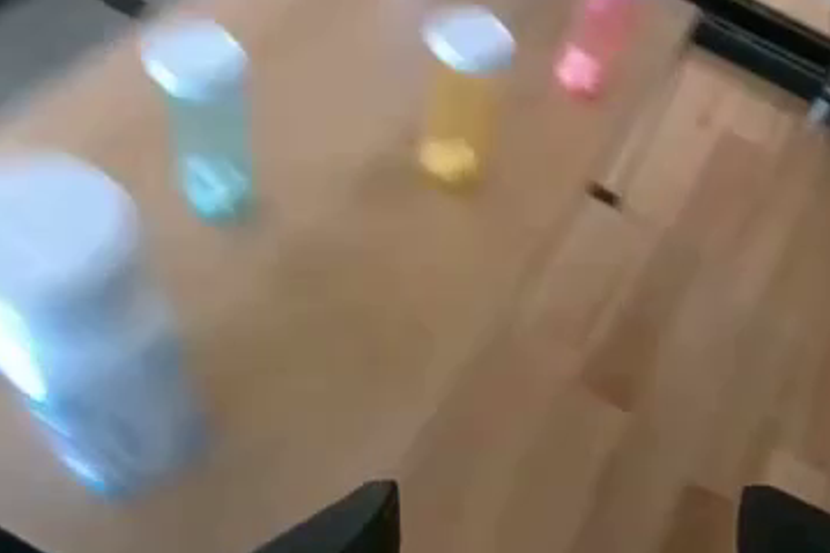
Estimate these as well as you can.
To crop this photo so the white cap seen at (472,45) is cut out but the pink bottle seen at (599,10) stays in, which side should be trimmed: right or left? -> Left.
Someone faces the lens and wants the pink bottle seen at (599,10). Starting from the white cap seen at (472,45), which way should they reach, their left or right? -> Left.
